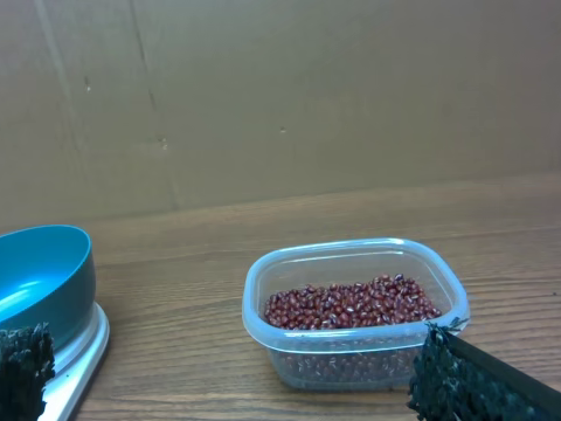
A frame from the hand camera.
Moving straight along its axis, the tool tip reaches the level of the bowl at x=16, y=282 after ten inches.
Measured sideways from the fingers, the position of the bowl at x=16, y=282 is nine inches to the left.
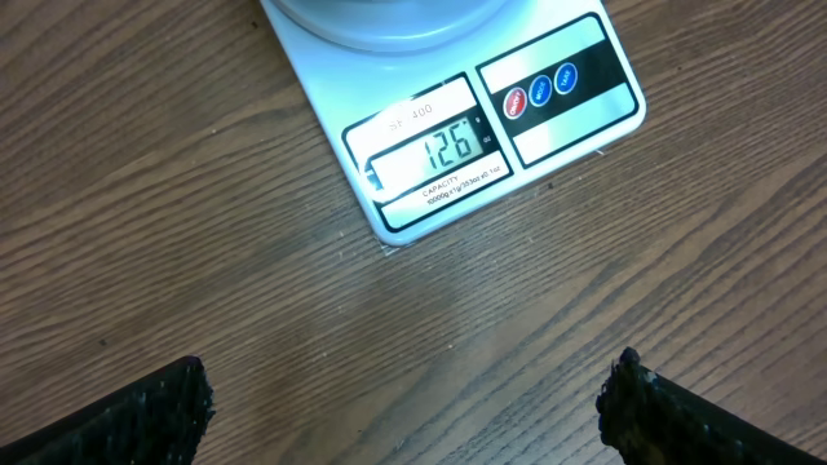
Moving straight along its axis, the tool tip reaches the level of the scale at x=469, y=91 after six inches.
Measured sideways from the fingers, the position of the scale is one inch to the right.
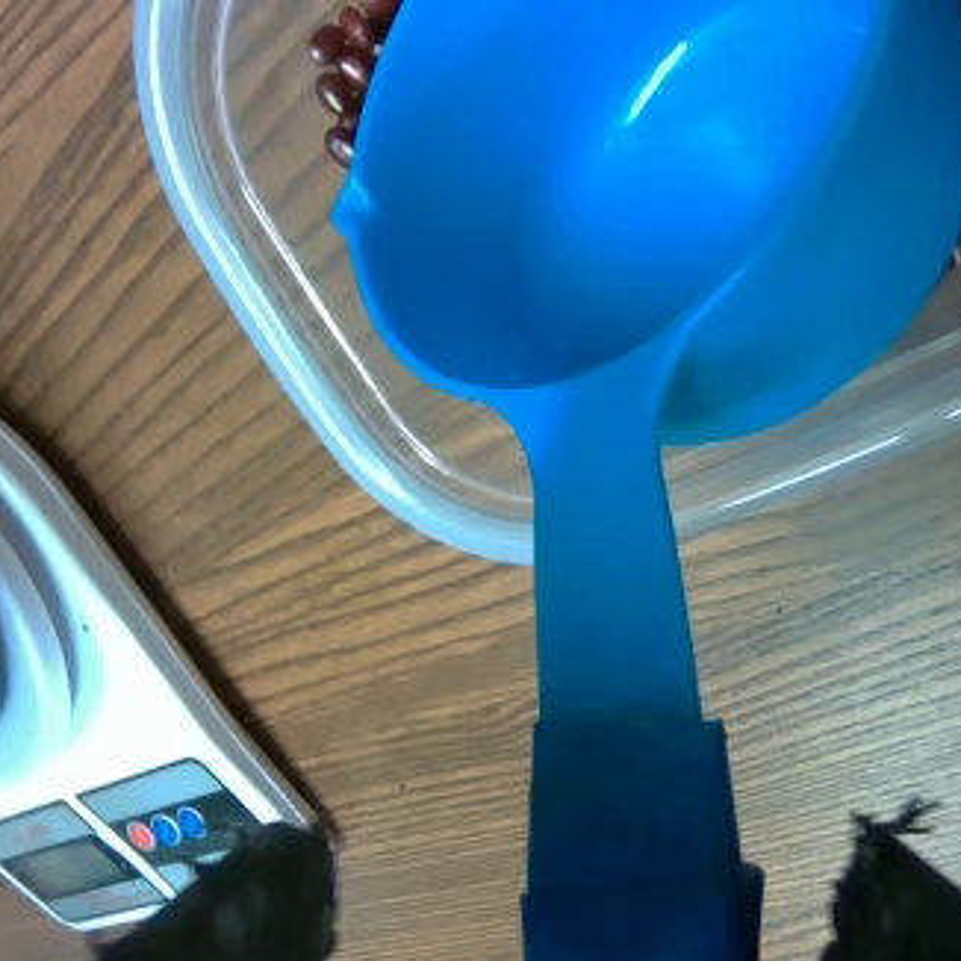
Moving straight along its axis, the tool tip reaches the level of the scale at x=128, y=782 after seven inches.
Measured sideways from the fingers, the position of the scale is six inches to the left.
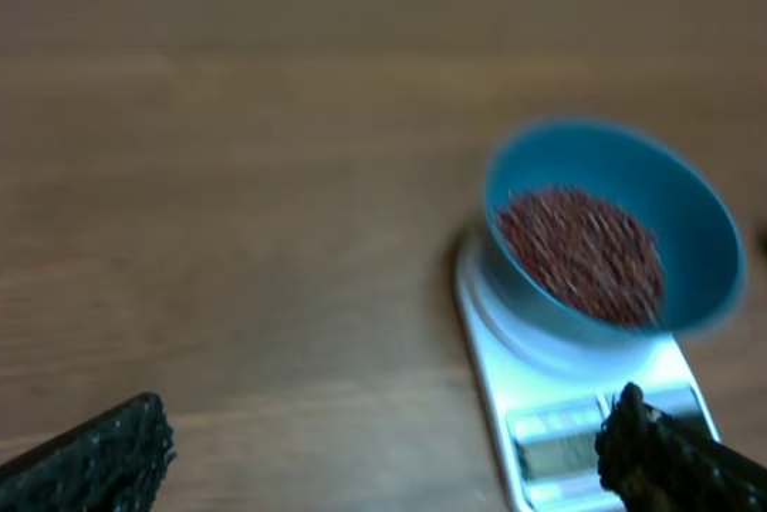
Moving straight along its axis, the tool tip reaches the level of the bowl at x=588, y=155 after eleven inches.
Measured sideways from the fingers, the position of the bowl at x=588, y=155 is six inches to the right.
